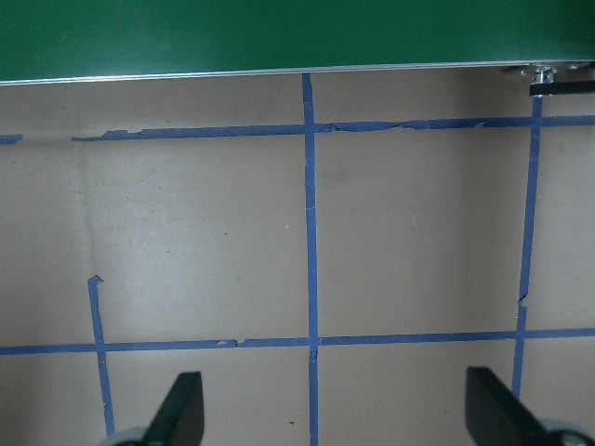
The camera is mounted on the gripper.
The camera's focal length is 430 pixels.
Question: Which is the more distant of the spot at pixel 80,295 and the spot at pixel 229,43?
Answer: the spot at pixel 80,295

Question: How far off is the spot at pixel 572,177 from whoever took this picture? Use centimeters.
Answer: 46.5 cm

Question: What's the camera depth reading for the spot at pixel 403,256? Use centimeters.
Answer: 48.1 cm

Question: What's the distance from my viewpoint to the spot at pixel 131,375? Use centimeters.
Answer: 50.6 cm

